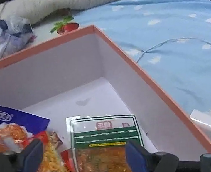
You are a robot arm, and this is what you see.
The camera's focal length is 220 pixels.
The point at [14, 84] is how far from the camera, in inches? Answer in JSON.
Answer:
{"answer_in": 14.3}
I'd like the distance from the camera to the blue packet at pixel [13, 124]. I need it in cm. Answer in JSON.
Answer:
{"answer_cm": 33.7}
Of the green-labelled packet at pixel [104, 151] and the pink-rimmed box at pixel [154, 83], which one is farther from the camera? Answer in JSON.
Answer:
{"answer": "green-labelled packet"}
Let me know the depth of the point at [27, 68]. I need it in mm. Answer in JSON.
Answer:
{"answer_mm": 359}
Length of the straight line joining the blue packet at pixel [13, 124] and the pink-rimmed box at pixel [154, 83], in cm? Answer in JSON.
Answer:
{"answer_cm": 24.0}
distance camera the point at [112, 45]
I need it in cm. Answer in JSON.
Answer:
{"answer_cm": 31.4}
